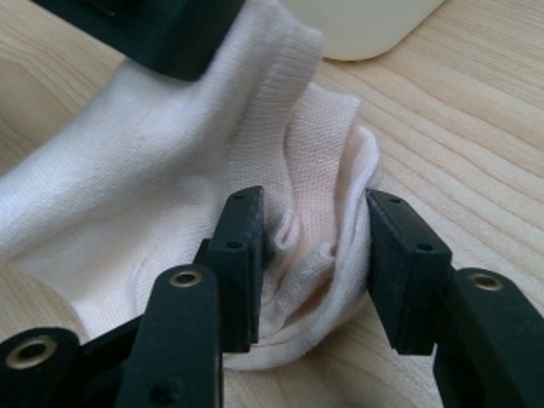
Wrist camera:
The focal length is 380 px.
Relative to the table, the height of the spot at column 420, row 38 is 0 millimeters.
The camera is 108 millimeters above the table.
